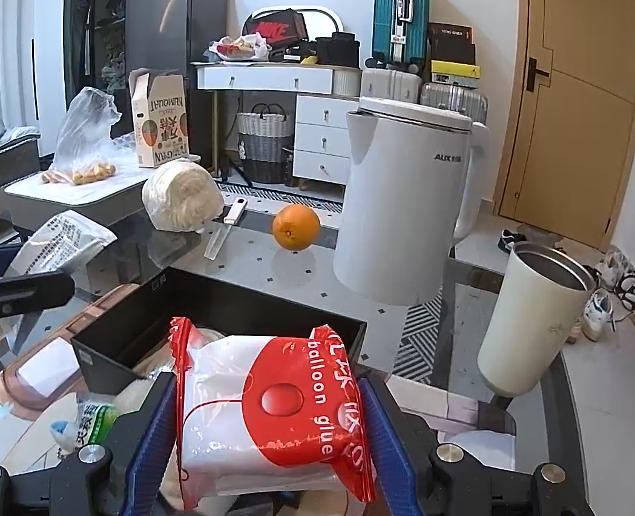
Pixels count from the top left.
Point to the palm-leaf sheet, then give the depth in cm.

I don't see a palm-leaf sheet.

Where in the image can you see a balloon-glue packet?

(270, 410)

